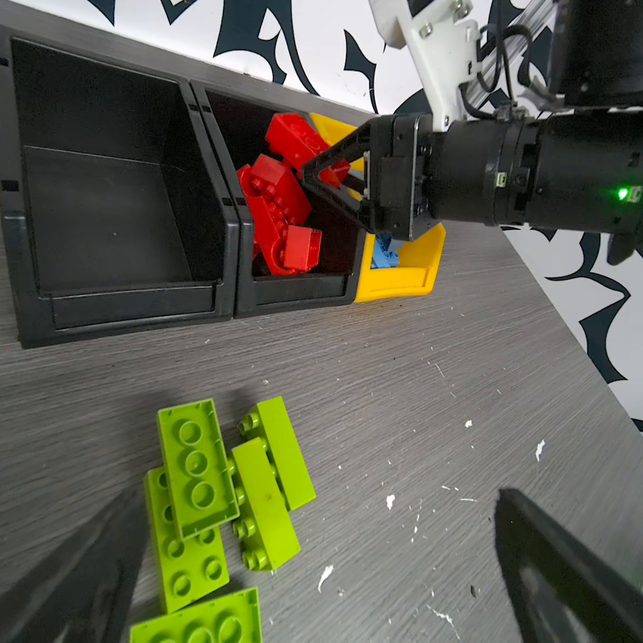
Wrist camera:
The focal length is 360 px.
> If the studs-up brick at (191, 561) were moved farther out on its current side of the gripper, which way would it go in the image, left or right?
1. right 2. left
2
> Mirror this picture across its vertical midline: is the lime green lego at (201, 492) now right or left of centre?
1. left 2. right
2
